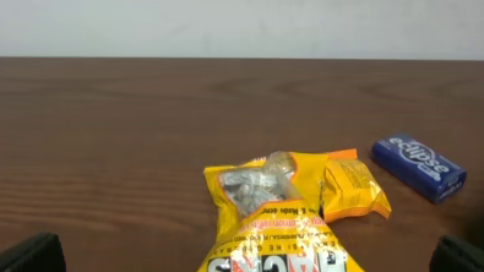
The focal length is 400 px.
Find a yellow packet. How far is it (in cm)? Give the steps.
Location: (353, 194)
Opposite edges: (323, 191), (379, 186)
Span in pixels = sqrt((379 - 323)**2 + (191 - 186)**2) = 56 px
True span ~ 4.6 cm
Distance from the camera = focal length * true span / span in pixels = 400 * 4.6 / 56 = 32.9 cm
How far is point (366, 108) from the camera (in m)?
0.48
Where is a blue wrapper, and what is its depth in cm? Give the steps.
Location: (420, 168)
Opposite edges: (380, 140), (455, 190)
Span in pixels = sqrt((455 - 380)**2 + (190 - 140)**2) = 90 px
True span ~ 7.8 cm
Distance from the camera = focal length * true span / span in pixels = 400 * 7.8 / 90 = 34.7 cm
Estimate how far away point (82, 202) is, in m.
0.34
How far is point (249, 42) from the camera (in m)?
0.60
